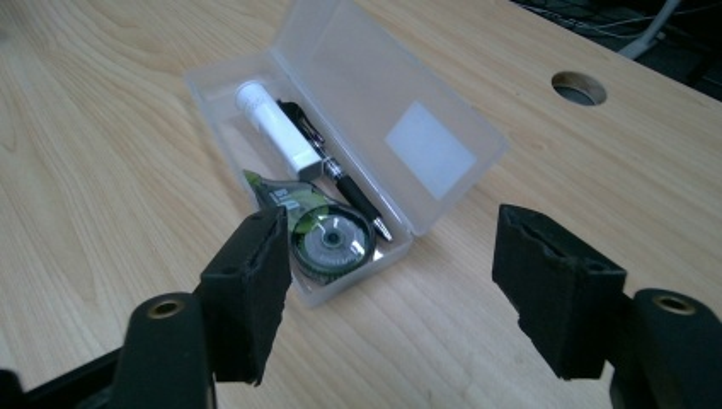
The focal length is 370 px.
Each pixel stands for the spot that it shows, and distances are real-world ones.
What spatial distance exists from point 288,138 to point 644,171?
0.268 m

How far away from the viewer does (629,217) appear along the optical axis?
0.255 meters

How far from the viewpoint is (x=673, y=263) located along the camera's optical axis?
0.236 metres

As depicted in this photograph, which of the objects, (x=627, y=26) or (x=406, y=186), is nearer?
(x=406, y=186)

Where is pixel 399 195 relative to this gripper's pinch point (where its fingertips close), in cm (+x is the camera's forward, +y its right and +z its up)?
(11.7, 1.5, 1.2)

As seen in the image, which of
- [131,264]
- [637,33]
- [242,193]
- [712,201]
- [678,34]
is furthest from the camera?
[637,33]

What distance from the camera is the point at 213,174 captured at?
0.254 metres

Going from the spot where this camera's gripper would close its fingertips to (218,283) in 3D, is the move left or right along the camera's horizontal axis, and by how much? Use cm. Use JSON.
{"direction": "left", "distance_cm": 3.5}

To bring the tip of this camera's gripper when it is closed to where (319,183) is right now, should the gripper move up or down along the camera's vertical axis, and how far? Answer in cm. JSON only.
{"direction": "up", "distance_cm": 2.1}

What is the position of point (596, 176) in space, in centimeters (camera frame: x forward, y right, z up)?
(27.5, 17.6, 2.1)

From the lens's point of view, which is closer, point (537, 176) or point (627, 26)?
point (537, 176)

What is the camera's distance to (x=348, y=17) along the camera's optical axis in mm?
259

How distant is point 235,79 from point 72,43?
0.158 m

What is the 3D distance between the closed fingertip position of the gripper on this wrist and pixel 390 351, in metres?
0.109

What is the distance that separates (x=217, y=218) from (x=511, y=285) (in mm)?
193

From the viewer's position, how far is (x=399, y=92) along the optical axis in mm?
230

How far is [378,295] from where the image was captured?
0.696 feet

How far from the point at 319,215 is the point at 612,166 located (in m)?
0.228

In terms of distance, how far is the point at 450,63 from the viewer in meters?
0.344

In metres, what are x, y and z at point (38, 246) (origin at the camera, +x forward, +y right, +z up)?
(0.216, -0.190, -0.025)

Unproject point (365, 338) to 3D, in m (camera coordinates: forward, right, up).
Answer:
(0.198, 0.003, -0.072)

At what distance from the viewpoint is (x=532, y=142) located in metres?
0.291

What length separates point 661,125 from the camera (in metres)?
0.313

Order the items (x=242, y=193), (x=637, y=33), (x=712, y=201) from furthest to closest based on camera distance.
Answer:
(x=637, y=33) → (x=712, y=201) → (x=242, y=193)

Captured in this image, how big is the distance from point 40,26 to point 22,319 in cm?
29.4

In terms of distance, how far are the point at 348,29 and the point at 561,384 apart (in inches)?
9.97

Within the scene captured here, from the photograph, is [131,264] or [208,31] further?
[208,31]
